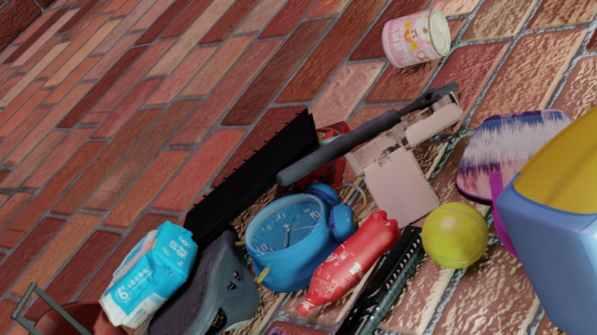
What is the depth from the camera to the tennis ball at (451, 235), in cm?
69.0
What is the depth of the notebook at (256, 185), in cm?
92.7
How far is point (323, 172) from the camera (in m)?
0.929
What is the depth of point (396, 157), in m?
0.752
